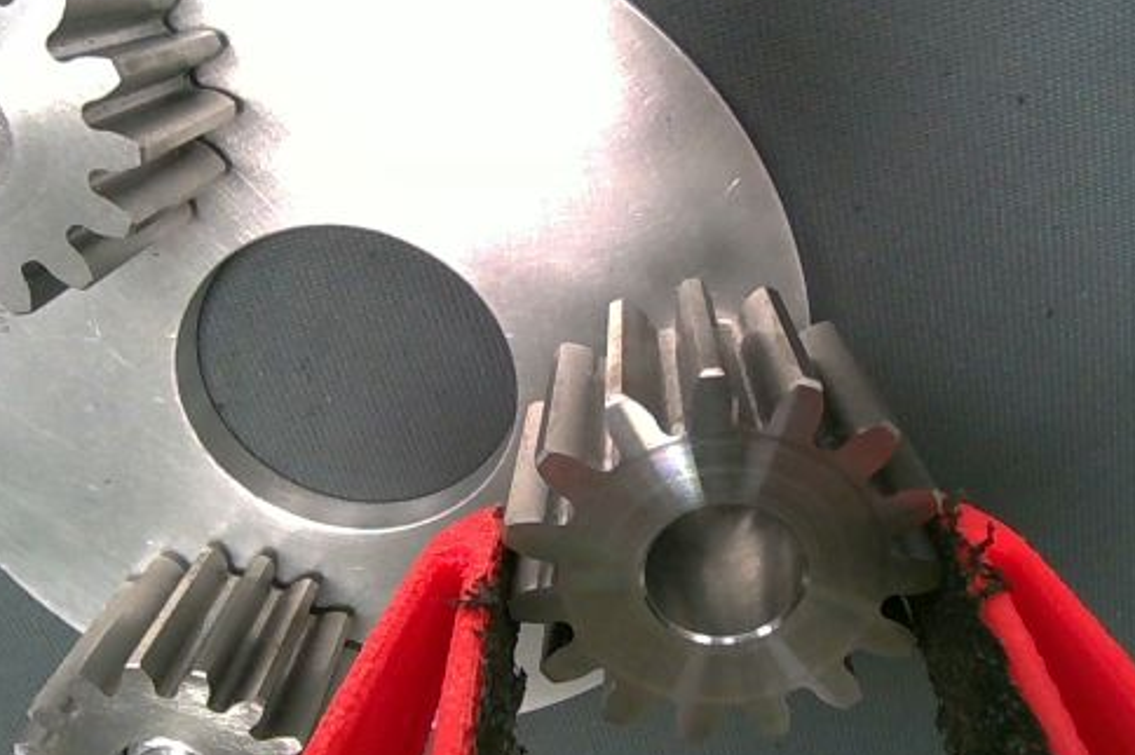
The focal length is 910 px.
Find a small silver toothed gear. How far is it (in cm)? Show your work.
Location: (709, 545)
Edge pixels: (506, 515), (931, 502)
Apparent span = sqrt((931 - 506)**2 + (515 - 502)**2) = 425 px
Actual span ~ 3.9 cm
Distance = focal length * actual span / apparent span = 910 * 3.9 / 425 = 8.4 cm
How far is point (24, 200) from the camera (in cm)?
9.4
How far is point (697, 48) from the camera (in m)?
0.122
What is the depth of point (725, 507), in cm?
8.6
